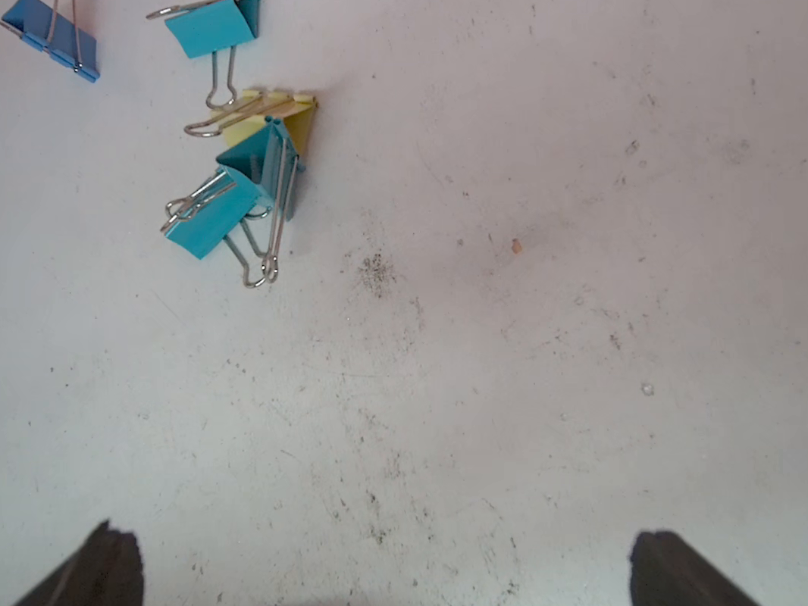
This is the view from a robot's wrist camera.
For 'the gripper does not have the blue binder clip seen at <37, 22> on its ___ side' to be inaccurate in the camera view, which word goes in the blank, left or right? left
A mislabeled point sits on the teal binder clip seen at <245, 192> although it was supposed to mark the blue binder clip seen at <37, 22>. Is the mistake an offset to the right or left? right
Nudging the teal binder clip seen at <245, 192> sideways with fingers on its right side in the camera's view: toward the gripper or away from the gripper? away from the gripper
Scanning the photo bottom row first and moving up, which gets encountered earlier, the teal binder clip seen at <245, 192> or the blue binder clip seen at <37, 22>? the teal binder clip
